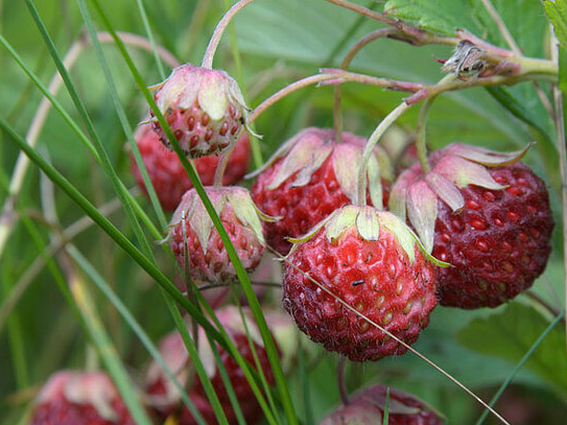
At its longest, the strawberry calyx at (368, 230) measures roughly 1.4 cm.
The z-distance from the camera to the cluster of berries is 10.6 cm.
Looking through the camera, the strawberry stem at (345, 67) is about 11.8 cm away.
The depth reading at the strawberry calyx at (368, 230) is 10.6 cm.
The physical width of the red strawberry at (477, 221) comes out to 1.5 cm.
